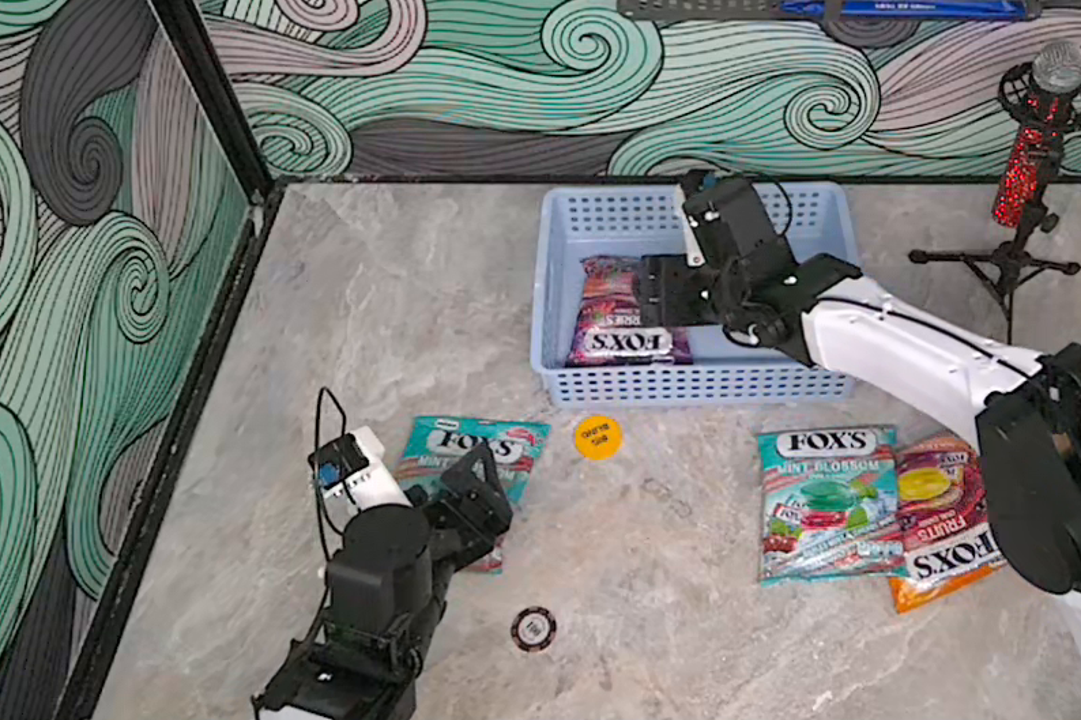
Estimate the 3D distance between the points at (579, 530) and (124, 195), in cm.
57.0
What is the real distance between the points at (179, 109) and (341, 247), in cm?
22.9
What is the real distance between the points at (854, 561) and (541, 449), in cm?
32.3
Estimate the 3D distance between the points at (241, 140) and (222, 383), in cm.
32.2
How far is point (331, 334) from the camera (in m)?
1.09
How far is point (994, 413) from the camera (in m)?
0.58
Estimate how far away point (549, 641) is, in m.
0.87
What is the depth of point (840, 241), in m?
1.07
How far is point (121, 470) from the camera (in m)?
0.99
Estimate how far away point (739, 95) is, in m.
1.19
